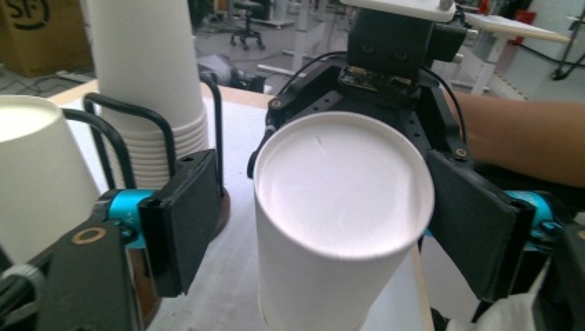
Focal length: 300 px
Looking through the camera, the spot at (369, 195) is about 3.3 inches away.
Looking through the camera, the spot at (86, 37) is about 87.0 inches away.
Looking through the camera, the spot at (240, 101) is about 21.8 inches away.
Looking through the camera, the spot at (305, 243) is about 2.9 inches away.
